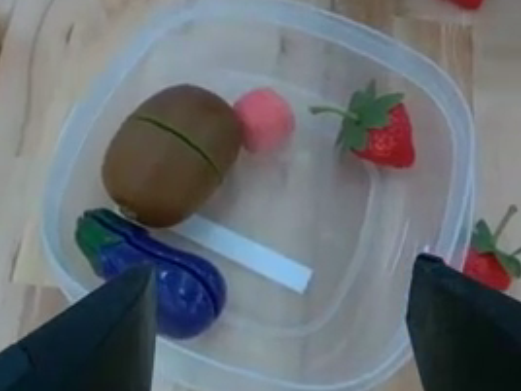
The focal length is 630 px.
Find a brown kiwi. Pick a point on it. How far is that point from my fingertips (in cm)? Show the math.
Where the fingertips would meet: pixel (278, 290), depth ≈ 11.0 cm
Brown kiwi: pixel (172, 150), depth ≈ 26.1 cm
Forward = object depth − fingertip depth = 26.1 − 11.0 = 15.1 cm
Right of the fingertips ≈ -3.0 cm
Down from the fingertips ≈ -3.1 cm
Distance = √(forward² + right² + down²) = √(15.1² + (-3.0)² + (-3.1)²) = 15.7 cm
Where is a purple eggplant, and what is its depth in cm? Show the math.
Pixel: (117, 244)
Edge pixels: (89, 210), (213, 322)
Apparent size = √((213 − 89)² + (322 − 210)²) = 167 px
Actual size ≈ 7.4 cm
Depth = focal length × actual size ÷ apparent size = 630 × 7.4 ÷ 167 = 27.9 cm
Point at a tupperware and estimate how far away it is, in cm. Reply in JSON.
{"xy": [306, 345], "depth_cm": 27.7}
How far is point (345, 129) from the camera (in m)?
0.296
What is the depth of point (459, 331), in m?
0.086
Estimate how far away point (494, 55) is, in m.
0.342
